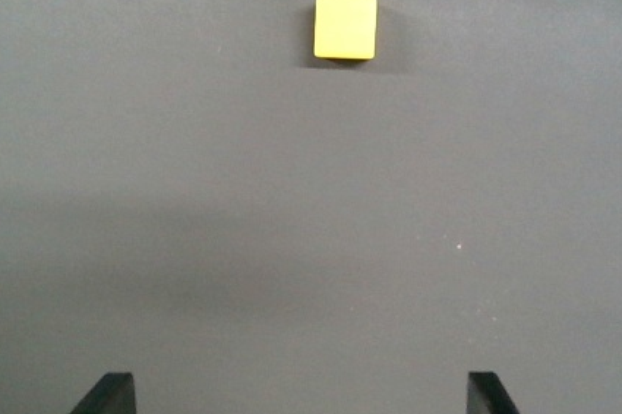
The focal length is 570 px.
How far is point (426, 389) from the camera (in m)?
0.594
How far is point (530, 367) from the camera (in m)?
0.585
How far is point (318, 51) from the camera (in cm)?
47.7
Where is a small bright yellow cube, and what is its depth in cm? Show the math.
Location: (343, 29)
Edge pixels: (313, 28), (376, 28)
Size in the image = 376 - 313 = 63 px
True size ≈ 5.2 cm
Depth = focal length * true size / size in the image = 570 * 5.2 / 63 = 47.0 cm
